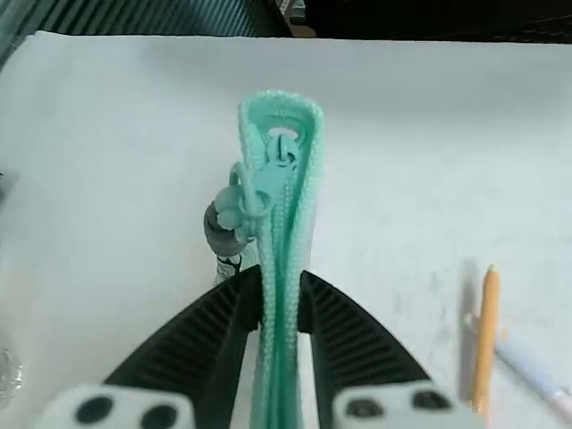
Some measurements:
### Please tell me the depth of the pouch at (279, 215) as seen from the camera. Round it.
The camera is separated from the pouch at (279, 215) by 14 cm.

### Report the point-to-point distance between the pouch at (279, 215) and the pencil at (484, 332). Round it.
The pouch at (279, 215) and the pencil at (484, 332) sit about 23 cm from each other.

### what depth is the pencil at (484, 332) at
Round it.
From the lens, the pencil at (484, 332) is about 30 cm away.

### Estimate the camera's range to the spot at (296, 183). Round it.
The spot at (296, 183) is at a depth of 14 cm.

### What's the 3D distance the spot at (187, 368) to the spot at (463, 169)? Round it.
The actual distance between the spot at (187, 368) and the spot at (463, 169) is close to 33 cm.

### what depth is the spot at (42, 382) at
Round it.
From the lens, the spot at (42, 382) is about 38 cm away.

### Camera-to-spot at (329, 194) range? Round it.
The depth at the spot at (329, 194) is 38 cm.

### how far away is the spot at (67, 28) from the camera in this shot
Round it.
The camera is separated from the spot at (67, 28) by 64 cm.

